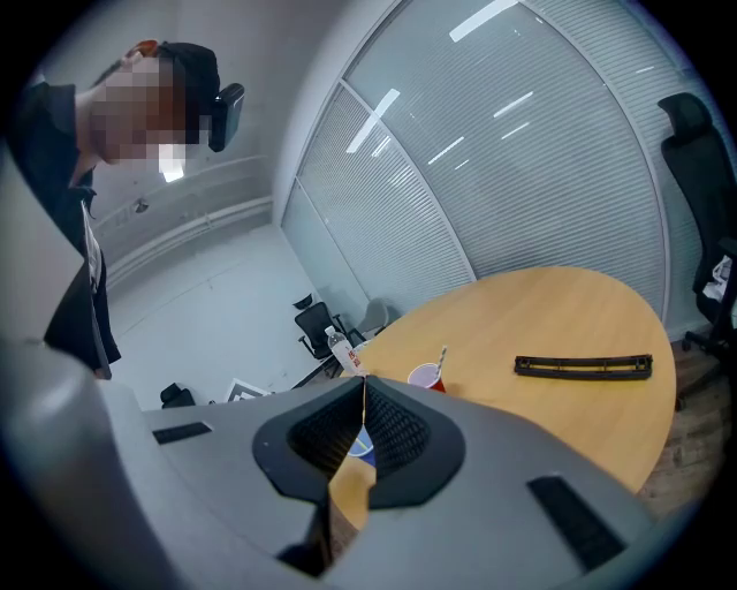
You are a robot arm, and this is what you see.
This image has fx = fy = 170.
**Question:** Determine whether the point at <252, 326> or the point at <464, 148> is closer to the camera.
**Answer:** the point at <464, 148>

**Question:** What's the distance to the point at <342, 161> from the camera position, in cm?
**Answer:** 118.4 cm

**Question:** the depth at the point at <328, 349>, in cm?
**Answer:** 223.9 cm

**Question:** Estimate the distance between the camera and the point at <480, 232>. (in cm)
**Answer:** 81.6 cm

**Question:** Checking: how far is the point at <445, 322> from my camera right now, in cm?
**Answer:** 64.7 cm

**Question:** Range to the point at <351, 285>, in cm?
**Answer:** 192.8 cm

